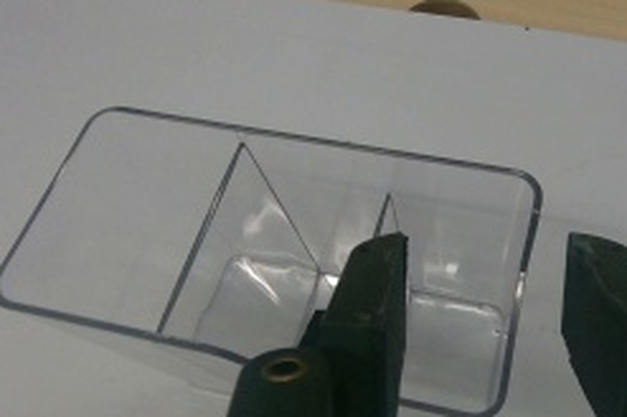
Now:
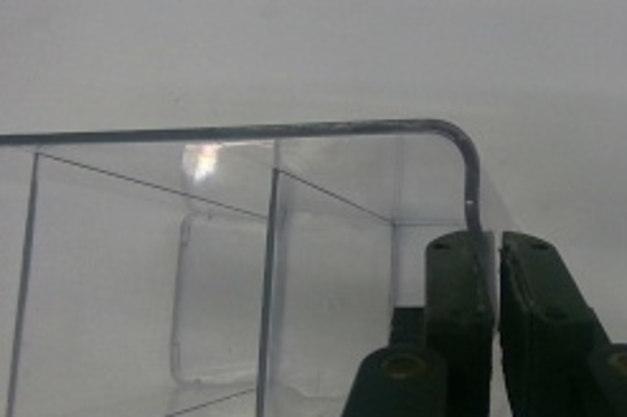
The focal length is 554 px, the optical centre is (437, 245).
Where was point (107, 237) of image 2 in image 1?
out of view
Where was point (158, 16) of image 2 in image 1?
out of view
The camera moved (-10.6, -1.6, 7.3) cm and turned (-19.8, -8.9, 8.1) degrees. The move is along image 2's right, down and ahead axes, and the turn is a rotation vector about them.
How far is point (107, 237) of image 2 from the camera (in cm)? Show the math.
In image 1: out of view, so can't triangulate
Depth ≈ 21.6 cm
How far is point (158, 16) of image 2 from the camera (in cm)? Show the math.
In image 1: out of view, so can't triangulate
Depth ≈ 21.8 cm
